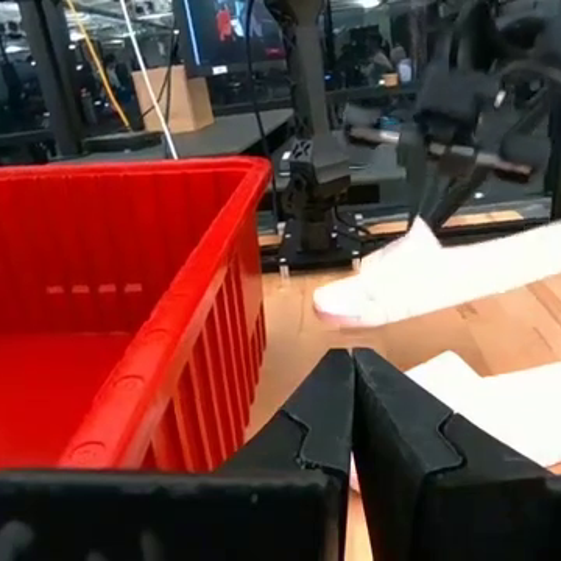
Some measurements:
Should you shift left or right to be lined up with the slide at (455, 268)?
right
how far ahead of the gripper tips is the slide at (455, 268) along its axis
0.313m
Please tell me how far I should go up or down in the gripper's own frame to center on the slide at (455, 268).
down by 0.077m
